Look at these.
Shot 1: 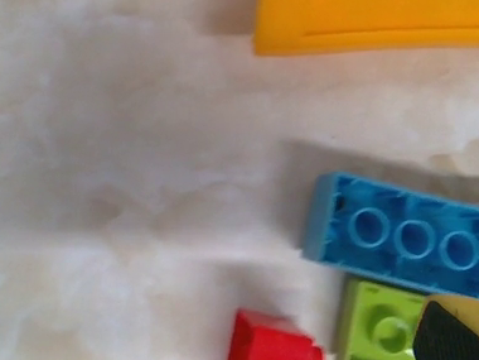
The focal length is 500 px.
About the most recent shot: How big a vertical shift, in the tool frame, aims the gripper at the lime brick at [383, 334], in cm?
6.7 down
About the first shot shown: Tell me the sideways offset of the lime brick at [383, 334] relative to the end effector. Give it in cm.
7.6 right
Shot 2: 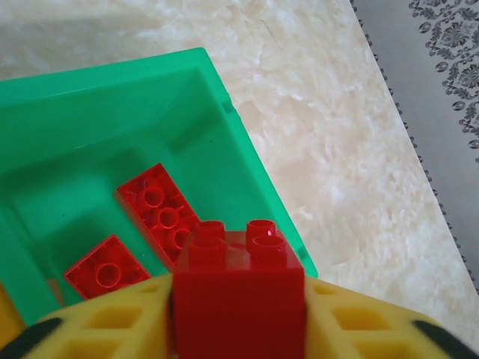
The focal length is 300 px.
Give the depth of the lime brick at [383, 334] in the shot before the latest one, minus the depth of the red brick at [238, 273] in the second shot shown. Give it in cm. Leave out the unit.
10.4
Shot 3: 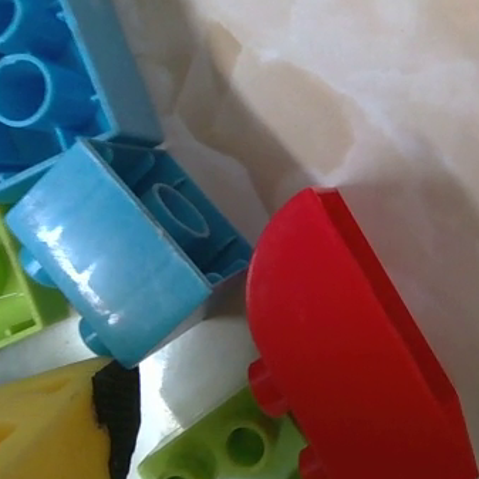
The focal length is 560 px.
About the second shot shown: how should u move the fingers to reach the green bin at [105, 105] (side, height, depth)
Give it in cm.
6.4 left / 4.3 up / 7.5 forward
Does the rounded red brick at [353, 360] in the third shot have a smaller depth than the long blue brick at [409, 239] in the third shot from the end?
Yes
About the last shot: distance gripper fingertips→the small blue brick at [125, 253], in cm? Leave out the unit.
3.9
